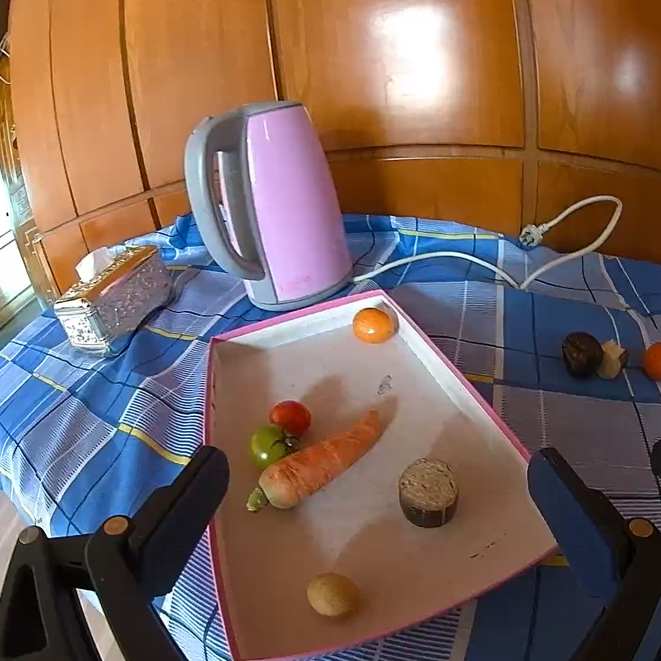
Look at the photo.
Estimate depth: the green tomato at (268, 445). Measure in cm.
21.7
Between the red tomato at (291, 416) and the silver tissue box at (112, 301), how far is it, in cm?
33.7
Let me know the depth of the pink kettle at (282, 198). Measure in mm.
345
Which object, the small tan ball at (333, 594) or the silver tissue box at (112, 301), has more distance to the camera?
silver tissue box
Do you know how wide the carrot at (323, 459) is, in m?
0.026
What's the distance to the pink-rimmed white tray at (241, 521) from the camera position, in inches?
7.7
